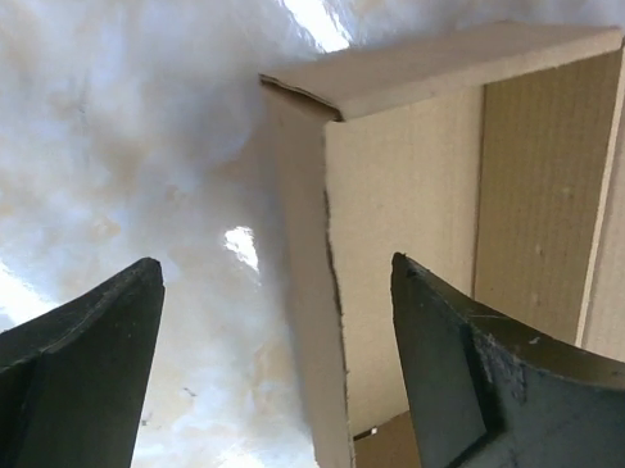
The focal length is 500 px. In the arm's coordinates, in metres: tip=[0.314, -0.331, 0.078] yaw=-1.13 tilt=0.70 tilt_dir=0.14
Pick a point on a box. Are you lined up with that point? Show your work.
Box: pixel (457, 150)
Going straight down, the gripper lands at: (241, 224)
Error right in the picture ≈ 0.091 m
Error up in the picture ≈ 0.029 m
Picture right, in the arm's axes = (cos(yaw), sin(yaw)) = (cos(-1.13), sin(-1.13)) = (0.427, -0.904)
Picture up, in the arm's axes = (-sin(yaw), cos(yaw)) = (0.904, 0.427)
Move = error right × picture right + error up × picture up = 0.091 × (0.427, -0.904) + 0.029 × (0.904, 0.427) = (0.065, -0.070) m
New position = tip + move = (0.314, -0.331) + (0.065, -0.070) = (0.379, -0.401) m
Length of the move = √(0.065² + (-0.070)²) = 0.096 m
Lined up (within 0.02 m)? 0.096 ≥ 0.02, so no
